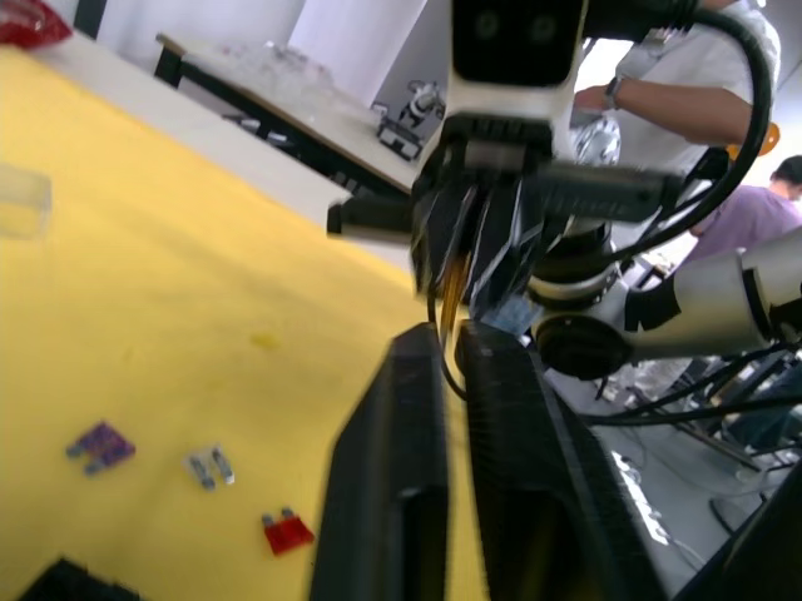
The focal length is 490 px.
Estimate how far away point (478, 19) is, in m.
0.157
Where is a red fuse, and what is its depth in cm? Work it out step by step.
Position in the image: (285, 535)
Edge pixels: (267, 536), (302, 523)
Size in the image = √((302 − 267)² + (536 − 523)²) = 37 px
Physical size ≈ 1.5 cm
Depth = focal length × physical size ÷ size in the image = 490 × 1.5 ÷ 37 = 19.9 cm
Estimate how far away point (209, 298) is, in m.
0.309
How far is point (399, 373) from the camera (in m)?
0.075
